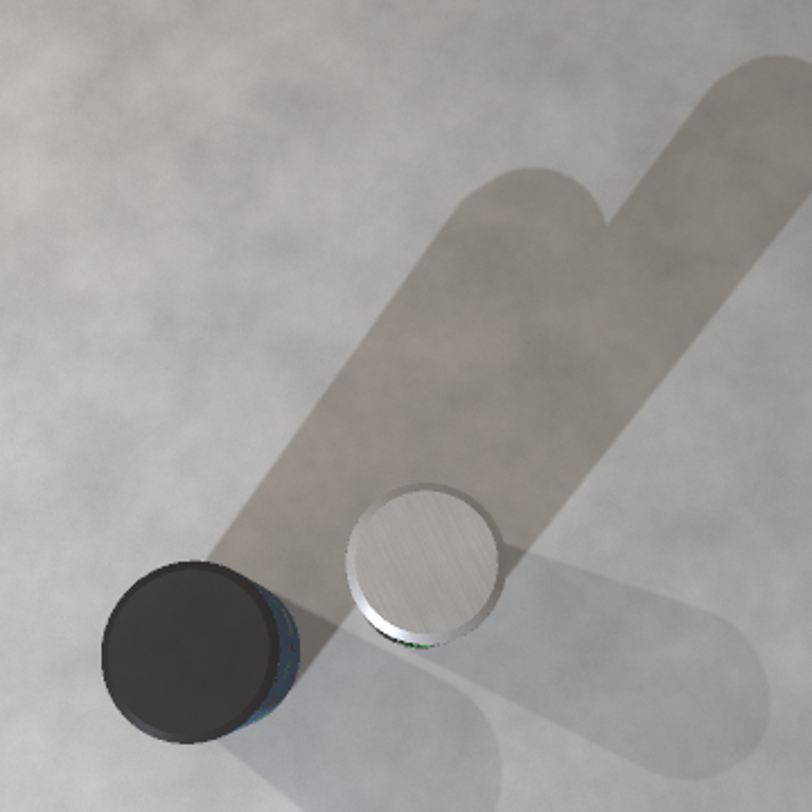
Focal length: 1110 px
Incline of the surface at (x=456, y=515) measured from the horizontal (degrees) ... 1
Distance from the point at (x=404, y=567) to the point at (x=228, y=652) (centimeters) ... 8.0
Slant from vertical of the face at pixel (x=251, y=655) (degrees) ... 90
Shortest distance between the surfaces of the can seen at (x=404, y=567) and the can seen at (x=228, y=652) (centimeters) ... 3.3
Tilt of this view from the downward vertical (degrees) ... 13
